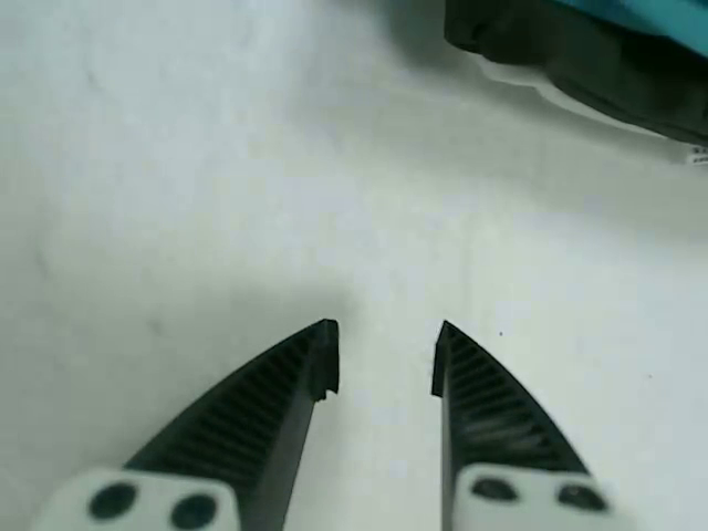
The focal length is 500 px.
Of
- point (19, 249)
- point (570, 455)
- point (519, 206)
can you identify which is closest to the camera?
point (570, 455)

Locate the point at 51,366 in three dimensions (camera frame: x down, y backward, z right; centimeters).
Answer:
(2.6, -13.2, -8.2)

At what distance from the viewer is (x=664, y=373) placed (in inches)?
6.83

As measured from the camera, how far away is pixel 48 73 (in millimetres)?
145

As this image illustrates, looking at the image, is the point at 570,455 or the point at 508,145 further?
the point at 508,145

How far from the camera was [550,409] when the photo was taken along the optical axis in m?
0.161

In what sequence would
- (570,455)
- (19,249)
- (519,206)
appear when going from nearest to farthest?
(570,455)
(19,249)
(519,206)

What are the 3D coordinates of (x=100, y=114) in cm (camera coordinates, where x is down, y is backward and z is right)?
(-4.4, -14.7, -7.8)

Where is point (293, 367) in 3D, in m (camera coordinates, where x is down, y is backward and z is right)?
(0.023, -0.112, -0.016)

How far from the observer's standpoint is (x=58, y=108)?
14.4 centimetres

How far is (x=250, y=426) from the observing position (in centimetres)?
9.3

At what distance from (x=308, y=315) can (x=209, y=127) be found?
0.065 m

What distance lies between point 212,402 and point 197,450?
0.013m

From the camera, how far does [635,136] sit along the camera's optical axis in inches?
7.49

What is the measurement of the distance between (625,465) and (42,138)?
0.205m

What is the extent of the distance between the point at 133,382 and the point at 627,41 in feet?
0.550

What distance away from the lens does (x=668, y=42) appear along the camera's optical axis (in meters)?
0.143

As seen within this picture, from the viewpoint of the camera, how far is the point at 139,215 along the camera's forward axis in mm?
144

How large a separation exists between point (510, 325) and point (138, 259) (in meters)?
0.116

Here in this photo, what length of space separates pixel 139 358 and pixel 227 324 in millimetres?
24

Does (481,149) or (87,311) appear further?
(481,149)

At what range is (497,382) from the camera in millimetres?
106

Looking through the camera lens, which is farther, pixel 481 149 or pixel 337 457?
pixel 481 149
